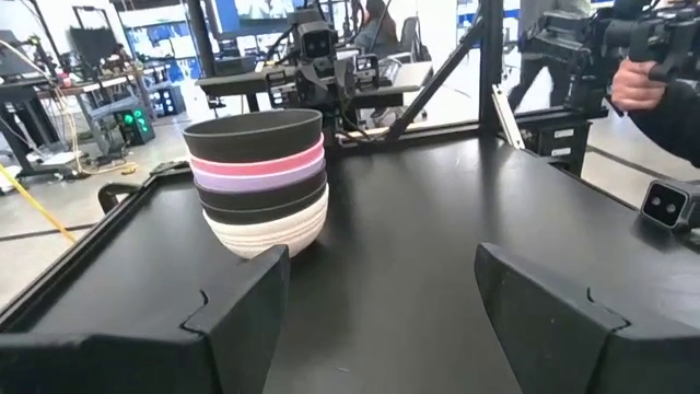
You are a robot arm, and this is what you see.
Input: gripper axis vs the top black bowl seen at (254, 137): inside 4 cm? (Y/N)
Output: N
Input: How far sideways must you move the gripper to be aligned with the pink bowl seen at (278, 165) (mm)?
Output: left by 83 mm
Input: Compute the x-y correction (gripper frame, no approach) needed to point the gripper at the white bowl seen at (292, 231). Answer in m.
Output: left by 0.074 m, then down by 0.102 m
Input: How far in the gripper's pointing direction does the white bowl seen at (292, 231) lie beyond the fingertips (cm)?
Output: about 24.2 cm
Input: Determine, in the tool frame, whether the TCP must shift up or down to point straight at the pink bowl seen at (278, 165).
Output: down
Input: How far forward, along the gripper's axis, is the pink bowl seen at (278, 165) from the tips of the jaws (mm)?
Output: about 239 mm
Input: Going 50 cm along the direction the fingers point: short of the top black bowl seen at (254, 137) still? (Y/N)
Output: N
